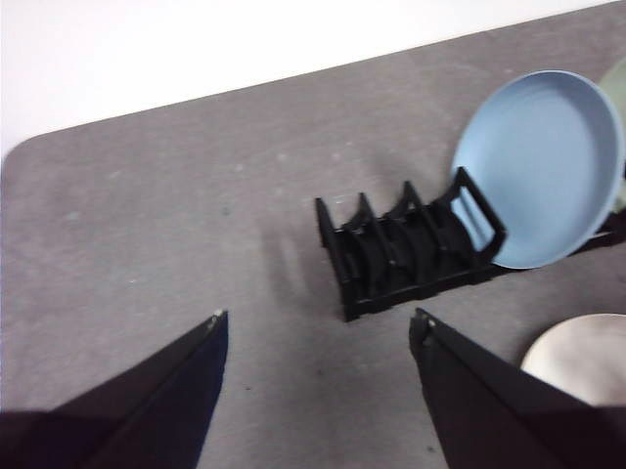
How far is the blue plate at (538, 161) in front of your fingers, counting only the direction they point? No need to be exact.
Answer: Around 0.35 meters forward.
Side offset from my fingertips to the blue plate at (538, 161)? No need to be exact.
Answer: It's 0.23 meters right.
